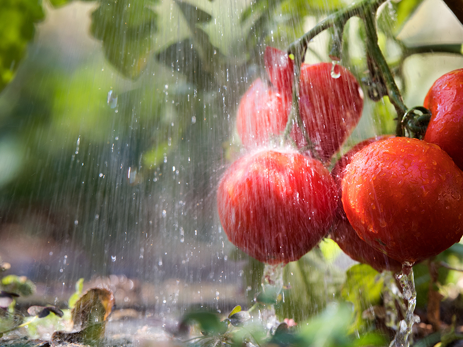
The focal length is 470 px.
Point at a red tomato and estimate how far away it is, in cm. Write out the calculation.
Position in the image: (345, 226)
Opposite edges: (346, 153), (364, 263)
Span in pixels = √((364 − 346)² + (263 − 153)²) = 111 px
Physical span ≈ 7.1 cm
Depth = focal length × physical span ÷ span in pixels = 470 × 7.1 ÷ 111 = 30.1 cm
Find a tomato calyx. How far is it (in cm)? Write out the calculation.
Position in the image: (415, 122)
Opposite edges: (403, 135), (426, 108)
Span in pixels = √((426 − 403)² + (135 − 108)²) = 35 px
Physical span ≈ 2.1 cm
Depth = focal length × physical span ÷ span in pixels = 470 × 2.1 ÷ 35 = 28.2 cm
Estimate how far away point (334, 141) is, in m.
0.314
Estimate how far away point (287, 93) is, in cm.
32.6
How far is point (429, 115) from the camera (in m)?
0.273
